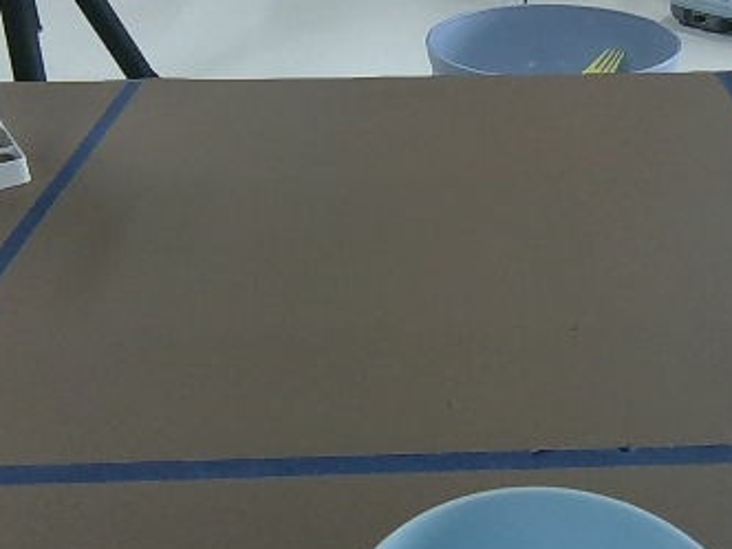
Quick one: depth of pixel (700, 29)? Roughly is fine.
1088 millimetres.
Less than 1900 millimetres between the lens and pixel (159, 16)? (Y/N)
Y.
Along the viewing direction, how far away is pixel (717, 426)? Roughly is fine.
358 millimetres.
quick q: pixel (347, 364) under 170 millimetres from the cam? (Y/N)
N.
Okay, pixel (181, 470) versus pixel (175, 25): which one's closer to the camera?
Pixel (181, 470).
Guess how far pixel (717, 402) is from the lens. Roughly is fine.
370 millimetres.
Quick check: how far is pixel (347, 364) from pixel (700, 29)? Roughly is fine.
833 millimetres.
